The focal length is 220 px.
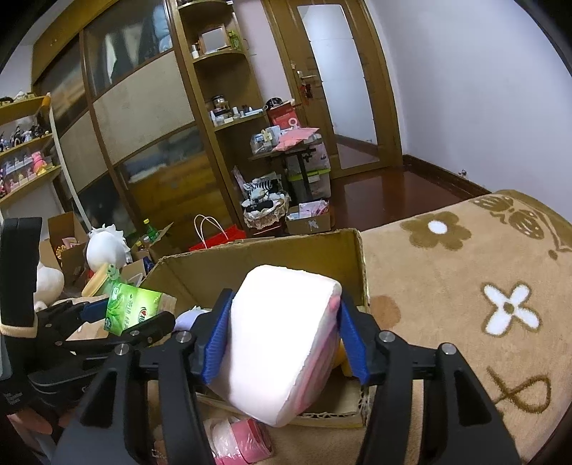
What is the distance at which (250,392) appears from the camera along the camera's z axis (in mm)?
81

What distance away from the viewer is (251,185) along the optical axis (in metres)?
1.317

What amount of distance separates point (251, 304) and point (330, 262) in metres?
0.116

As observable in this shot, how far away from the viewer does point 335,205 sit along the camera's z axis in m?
1.520

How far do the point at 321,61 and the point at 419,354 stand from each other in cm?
199.8

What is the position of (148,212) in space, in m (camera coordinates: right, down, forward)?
(-0.931, -0.172, 1.296)

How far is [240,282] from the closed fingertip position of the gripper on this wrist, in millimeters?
135

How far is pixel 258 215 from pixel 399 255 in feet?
3.074

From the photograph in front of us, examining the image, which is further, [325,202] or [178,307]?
[325,202]

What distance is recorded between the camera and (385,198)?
4.700 feet

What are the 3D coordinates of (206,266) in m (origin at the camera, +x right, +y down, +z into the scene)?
(-0.093, 0.034, 0.248)

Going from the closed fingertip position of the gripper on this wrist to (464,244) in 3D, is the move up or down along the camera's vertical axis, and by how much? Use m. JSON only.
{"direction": "up", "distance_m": 0.026}

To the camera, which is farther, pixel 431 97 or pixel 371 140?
pixel 371 140

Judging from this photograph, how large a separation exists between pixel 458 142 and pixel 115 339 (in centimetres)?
178.6

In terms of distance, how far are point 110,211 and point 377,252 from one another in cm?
176.0

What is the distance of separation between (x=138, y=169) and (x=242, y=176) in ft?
2.356

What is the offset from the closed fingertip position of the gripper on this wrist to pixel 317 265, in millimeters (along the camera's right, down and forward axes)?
(30, -9, 81)

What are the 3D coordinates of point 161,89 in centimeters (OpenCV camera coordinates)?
(-67.8, -81.3, 86.2)

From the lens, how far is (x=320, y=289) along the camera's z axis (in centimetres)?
10.2

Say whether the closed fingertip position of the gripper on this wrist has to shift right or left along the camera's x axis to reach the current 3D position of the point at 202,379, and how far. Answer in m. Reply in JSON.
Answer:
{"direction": "left", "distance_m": 0.030}

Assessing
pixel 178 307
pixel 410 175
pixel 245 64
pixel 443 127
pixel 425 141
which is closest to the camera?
pixel 178 307

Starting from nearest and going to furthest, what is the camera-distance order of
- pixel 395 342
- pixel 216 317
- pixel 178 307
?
pixel 395 342 < pixel 216 317 < pixel 178 307

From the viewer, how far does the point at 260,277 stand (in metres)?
0.114

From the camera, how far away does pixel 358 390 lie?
158 mm

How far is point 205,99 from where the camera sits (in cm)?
110.5

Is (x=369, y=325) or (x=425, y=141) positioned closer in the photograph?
(x=369, y=325)

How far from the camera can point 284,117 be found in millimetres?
1422
